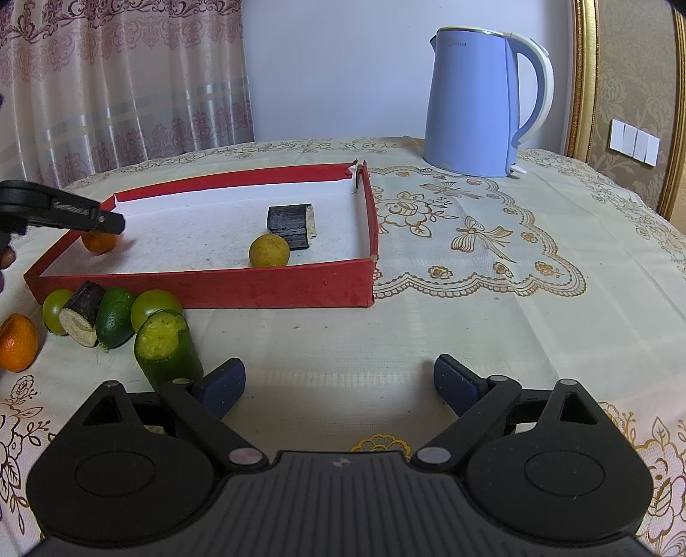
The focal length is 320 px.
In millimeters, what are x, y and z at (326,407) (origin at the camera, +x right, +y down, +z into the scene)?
(-6, 57, 144)

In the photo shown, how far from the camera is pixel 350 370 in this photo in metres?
0.161

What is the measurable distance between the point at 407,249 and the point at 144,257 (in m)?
0.234

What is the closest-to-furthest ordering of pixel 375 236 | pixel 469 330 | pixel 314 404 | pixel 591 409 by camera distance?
pixel 591 409
pixel 314 404
pixel 469 330
pixel 375 236

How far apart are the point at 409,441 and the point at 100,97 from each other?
46.45 inches

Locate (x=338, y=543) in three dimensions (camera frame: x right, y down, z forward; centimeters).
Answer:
(0.0, 3.8, 3.6)

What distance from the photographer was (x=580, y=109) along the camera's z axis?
57.6 centimetres

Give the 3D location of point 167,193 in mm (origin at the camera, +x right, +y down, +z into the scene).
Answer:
(-207, -109, 333)

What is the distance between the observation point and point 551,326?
0.580ft

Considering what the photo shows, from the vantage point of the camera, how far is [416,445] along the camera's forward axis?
12.5 centimetres

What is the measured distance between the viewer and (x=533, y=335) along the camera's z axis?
17.2 cm

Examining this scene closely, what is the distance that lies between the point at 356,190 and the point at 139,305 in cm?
24.7

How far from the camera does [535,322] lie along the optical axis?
181 mm

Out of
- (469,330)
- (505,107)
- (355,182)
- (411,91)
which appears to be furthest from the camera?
(411,91)

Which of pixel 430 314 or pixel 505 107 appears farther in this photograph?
pixel 505 107

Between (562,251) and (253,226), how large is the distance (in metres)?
0.294

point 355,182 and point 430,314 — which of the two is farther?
point 355,182

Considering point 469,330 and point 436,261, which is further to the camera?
point 436,261

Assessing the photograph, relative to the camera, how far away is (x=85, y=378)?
0.482ft

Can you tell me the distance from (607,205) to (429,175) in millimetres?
298

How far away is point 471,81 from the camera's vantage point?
35.5 centimetres

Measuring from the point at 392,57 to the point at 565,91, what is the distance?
56.8 cm

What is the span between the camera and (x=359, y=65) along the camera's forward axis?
3.037 ft
